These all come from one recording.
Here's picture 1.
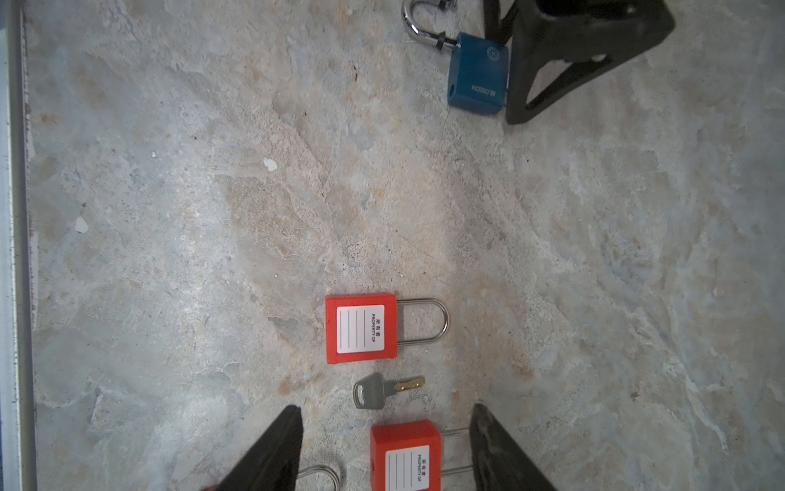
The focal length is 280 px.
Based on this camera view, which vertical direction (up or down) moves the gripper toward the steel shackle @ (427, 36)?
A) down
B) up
B)
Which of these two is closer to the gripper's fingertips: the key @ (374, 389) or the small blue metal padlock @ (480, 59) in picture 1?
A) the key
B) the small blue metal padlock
A)
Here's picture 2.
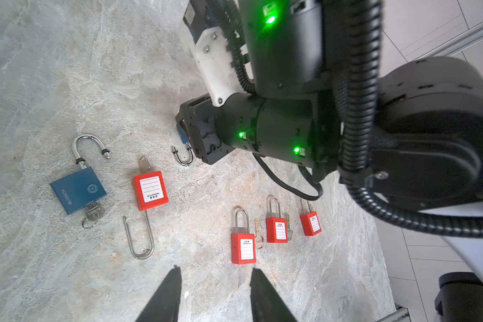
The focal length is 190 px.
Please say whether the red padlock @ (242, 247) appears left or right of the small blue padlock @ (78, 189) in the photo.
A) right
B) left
A)
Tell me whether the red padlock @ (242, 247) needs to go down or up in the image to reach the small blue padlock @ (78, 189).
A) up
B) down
A)
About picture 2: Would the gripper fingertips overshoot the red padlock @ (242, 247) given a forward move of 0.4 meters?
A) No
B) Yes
B)
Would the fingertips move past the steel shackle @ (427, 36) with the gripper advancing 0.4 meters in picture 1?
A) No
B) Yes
B)
